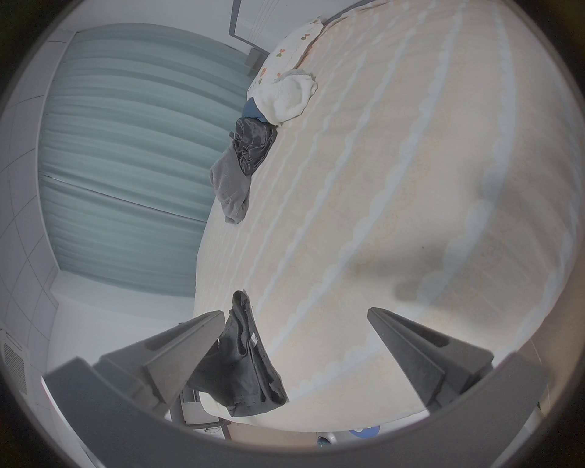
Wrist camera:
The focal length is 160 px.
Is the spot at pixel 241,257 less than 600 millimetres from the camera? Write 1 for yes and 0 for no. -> 1
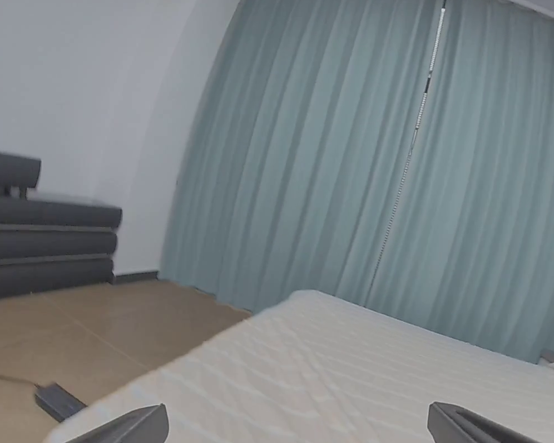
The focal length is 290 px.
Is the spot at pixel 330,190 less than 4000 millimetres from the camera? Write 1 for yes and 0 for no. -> 1
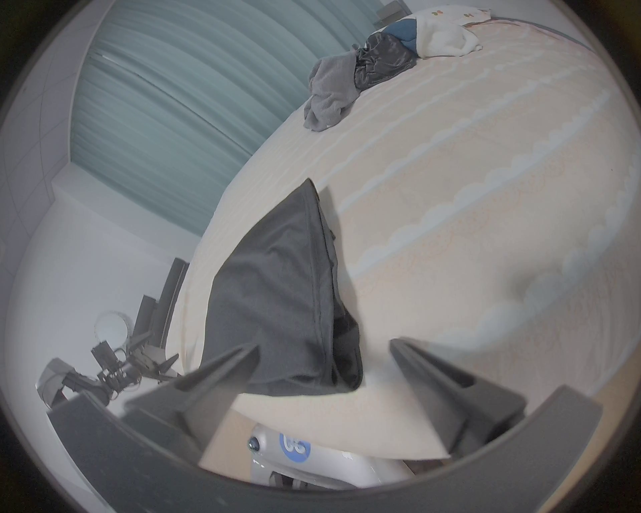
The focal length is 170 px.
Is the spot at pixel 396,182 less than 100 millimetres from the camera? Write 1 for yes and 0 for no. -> 0
